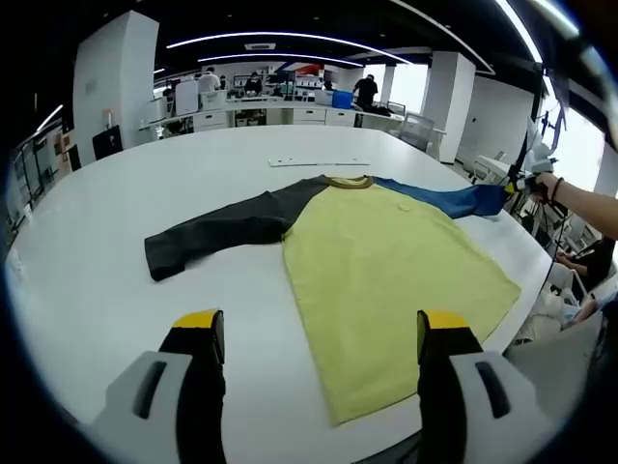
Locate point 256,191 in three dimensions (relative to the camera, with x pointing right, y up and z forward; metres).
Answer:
(-0.125, 0.072, 0.397)

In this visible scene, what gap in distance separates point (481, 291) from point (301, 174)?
44.9 centimetres

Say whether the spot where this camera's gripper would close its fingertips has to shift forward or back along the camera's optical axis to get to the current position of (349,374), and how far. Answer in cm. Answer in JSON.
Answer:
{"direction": "forward", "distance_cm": 3.1}

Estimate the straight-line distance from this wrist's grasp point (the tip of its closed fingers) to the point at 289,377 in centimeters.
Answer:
9.6

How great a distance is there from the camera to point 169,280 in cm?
21.1

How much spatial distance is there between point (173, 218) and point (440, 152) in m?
4.662

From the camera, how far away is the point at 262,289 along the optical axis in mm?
227

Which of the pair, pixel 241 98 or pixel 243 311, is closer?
pixel 243 311

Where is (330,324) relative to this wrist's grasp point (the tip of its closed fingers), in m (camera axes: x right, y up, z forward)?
(0.016, -0.052, 0.075)

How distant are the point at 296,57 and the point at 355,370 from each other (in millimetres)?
7202

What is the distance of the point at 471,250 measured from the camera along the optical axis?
0.310m

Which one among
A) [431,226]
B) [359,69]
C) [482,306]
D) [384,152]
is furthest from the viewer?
[359,69]

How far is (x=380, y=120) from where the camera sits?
299.9 centimetres

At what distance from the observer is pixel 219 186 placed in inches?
16.00

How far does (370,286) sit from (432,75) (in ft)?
16.527

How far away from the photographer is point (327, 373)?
157mm

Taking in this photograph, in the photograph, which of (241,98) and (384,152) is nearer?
(384,152)

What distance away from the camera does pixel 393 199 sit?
1.346 ft

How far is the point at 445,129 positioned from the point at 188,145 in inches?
174.89

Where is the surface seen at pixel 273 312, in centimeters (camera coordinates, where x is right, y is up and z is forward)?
(-4.8, -9.3, 20.6)

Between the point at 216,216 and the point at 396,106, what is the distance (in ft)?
16.271

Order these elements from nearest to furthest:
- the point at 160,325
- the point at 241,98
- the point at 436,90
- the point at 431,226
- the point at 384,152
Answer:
the point at 160,325 < the point at 431,226 < the point at 384,152 < the point at 436,90 < the point at 241,98

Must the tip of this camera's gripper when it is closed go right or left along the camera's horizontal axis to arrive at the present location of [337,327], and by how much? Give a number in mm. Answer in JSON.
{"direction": "right", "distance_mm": 23}

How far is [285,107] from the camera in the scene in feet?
6.703

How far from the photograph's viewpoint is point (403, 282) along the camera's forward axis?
24.7 centimetres

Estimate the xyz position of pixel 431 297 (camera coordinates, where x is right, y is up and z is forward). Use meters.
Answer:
(0.150, -0.092, 0.230)

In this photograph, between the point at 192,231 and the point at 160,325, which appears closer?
the point at 160,325
